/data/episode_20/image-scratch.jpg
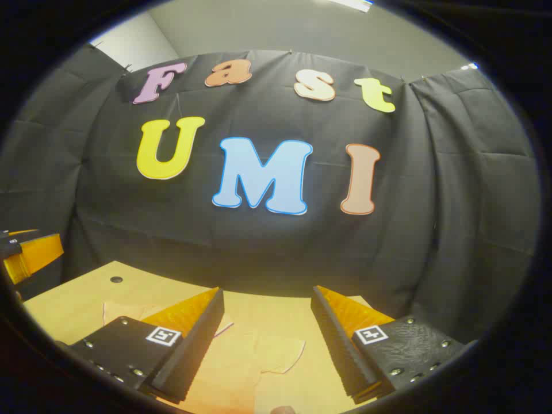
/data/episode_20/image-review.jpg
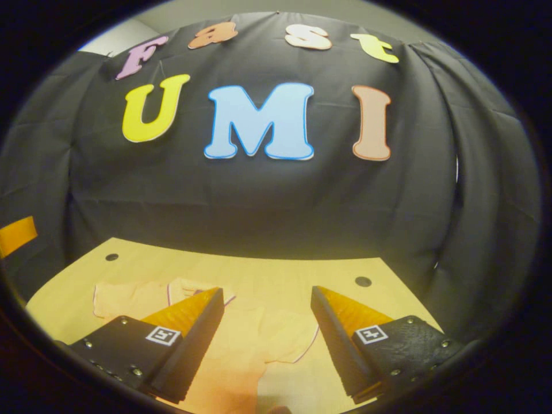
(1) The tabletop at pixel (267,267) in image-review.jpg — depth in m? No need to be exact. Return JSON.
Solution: {"estimate_m": 0.52}
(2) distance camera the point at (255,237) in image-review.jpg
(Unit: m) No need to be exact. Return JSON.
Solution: {"estimate_m": 0.60}
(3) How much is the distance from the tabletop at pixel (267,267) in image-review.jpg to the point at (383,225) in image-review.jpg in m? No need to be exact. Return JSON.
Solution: {"estimate_m": 0.45}
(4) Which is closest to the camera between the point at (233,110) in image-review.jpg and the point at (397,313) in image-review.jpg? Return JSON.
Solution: {"estimate": "point at (397,313) in image-review.jpg"}
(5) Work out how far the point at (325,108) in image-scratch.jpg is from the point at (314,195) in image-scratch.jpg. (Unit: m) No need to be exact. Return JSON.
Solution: {"estimate_m": 0.42}
